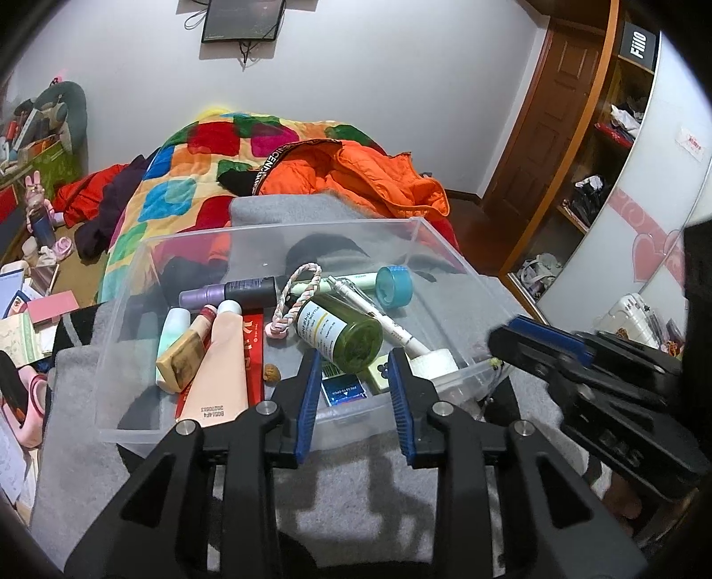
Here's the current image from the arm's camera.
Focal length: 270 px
Looking at this photo, is the point at (374, 128) or the point at (540, 410) farther from where the picture was taken?
The point at (374, 128).

Is the distance from the camera to the point at (477, 120) smaller than the distance from the camera to the point at (382, 450)? Reply YES or NO.
NO.

depth of the point at (184, 96)
998 mm.

How far into the scene is the point at (470, 271), counting from the camera?
200 mm.

From the camera, how far is the point at (478, 189)?
2270 mm.

Could you tell me how far apart the point at (374, 128) and the point at (382, 450) really are?
1830 mm.

In three-dimensional space, how far apart are the point at (470, 271) and the point at (540, 410)?
153 mm.

